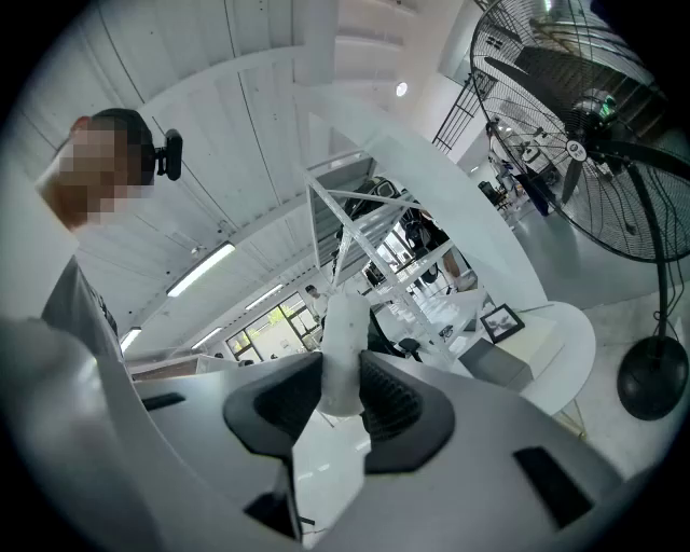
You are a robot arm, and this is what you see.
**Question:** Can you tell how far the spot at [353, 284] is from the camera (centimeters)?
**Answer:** 481.7cm

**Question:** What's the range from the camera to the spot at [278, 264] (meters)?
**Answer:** 3.805m

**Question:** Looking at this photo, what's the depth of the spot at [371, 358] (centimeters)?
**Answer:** 9.4cm

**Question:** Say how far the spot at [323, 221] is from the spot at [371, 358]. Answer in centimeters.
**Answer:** 147.4cm

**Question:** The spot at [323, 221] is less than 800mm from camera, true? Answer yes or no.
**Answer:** no

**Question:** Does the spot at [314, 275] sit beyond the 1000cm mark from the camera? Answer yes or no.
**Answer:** no

